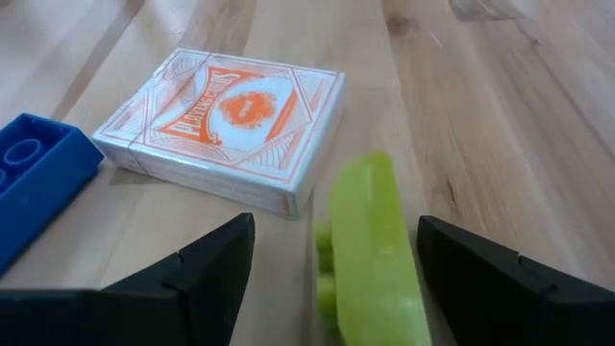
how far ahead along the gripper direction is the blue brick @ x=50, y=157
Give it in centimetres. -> Around 1.8 centimetres forward.
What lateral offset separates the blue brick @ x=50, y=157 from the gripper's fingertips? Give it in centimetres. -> Around 10.9 centimetres to the left.
